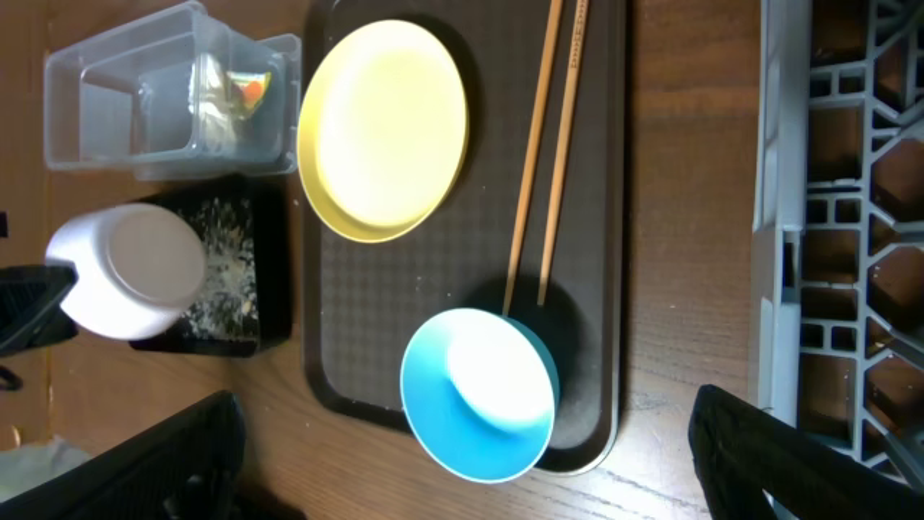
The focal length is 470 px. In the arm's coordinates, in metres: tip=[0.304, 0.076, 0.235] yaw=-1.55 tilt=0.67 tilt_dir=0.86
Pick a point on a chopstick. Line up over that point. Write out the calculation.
Chopstick: at (553, 231)
Where the gripper would land: (651, 312)
Error right in the image ≈ -0.065 m
Error up in the image ≈ 0.053 m
Image right, in the arm's axes = (cos(yaw), sin(yaw)) = (cos(-1.55), sin(-1.55)) = (0.021, -1.000)
Image up, in the arm's axes = (-sin(yaw), cos(yaw)) = (1.000, 0.021)
Move = error right · image right + error up · image up = -0.065 · (0.021, -1.000) + 0.053 · (1.000, 0.021) = (0.052, 0.066) m
Goal = tip + move = (0.304, 0.076) + (0.052, 0.066) = (0.356, 0.142) m
Distance to move = √(0.052² + 0.066²) = 0.084 m
Already lined up (within 0.02 m)? 0.084 ≥ 0.02, so no
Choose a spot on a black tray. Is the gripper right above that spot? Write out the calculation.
Black tray: at (380, 286)
Where the gripper would land: (651, 312)
Error right in the image ≈ -0.225 m
Error up in the image ≈ 0.009 m
Image right, in the arm's axes = (cos(yaw), sin(yaw)) = (cos(-1.55), sin(-1.55)) = (0.021, -1.000)
Image up, in the arm's axes = (-sin(yaw), cos(yaw)) = (1.000, 0.021)
Move = error right · image right + error up · image up = -0.225 · (0.021, -1.000) + 0.009 · (1.000, 0.021) = (0.004, 0.225) m
Goal = tip + move = (0.304, 0.076) + (0.004, 0.225) = (0.308, 0.301) m
Distance to move = √(0.004² + 0.225²) = 0.225 m
Lined up (within 0.02 m)? 0.225 ≥ 0.02, so no
